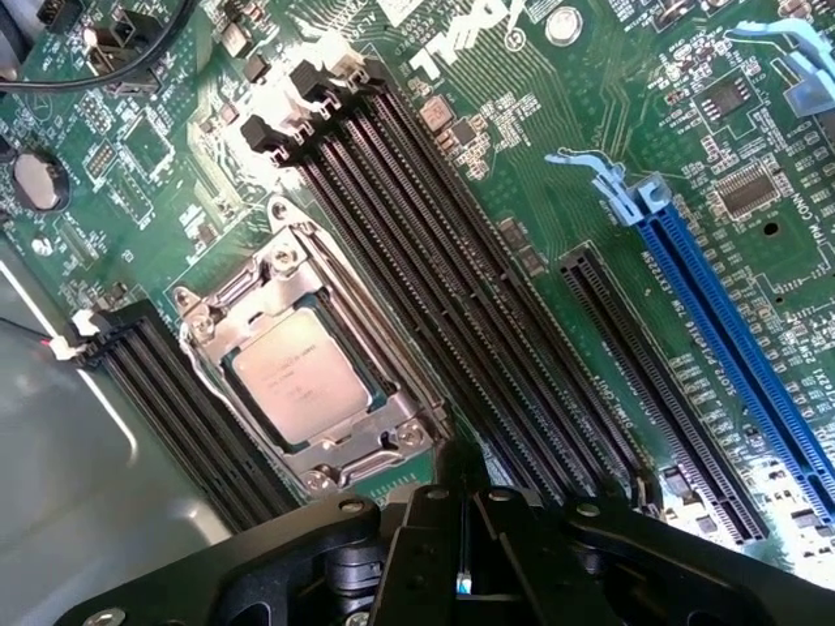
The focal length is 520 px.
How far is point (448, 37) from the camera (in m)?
0.128
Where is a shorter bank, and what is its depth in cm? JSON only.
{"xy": [183, 404], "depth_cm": 20.1}
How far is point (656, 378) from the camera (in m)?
0.128
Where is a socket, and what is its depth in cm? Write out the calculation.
Pixel: (305, 372)
Opposite edges: (240, 266), (378, 473)
Apparent span = sqrt((378 - 240)^2 + (473 - 266)^2) = 249 px
Actual span: about 8.4 cm
Distance = focal length * actual span / apparent span = 520 * 8.4 / 249 = 17.5 cm
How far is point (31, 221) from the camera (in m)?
0.202
